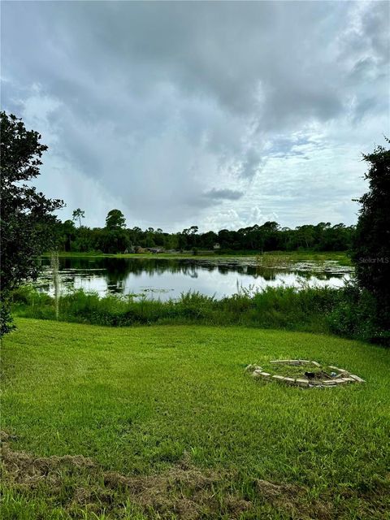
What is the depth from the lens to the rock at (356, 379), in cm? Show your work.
Edges: (350, 374), (364, 382)
Physical span across the view ≈ 22.7 cm
Span in the image = √((364 - 350)² + (382 - 374)²) = 16 px
Focal length ≈ 340 px
Distance from the camera = focal length × physical span / span in the image = 340 × 22.7 / 16 = 482.4 cm
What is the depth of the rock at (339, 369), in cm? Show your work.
Edges: (328, 366), (347, 372)
Physical span across the view ≈ 30.1 cm
Span in the image = √((347 - 328)² + (372 - 366)²) = 20 px
Distance from the camera = focal length × physical span / span in the image = 340 × 30.1 / 20 = 511.7 cm
